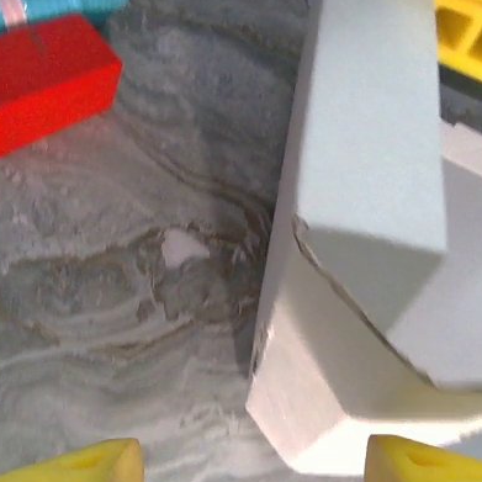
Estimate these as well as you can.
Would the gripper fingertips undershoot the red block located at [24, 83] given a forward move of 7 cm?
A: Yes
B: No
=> A: Yes
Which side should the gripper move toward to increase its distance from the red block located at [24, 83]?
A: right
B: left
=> A: right
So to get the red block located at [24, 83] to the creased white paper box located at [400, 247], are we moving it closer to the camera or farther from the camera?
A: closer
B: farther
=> A: closer
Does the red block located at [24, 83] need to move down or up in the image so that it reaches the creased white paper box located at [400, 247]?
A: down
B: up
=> A: down
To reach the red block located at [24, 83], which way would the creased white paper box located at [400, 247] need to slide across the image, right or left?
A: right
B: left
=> B: left
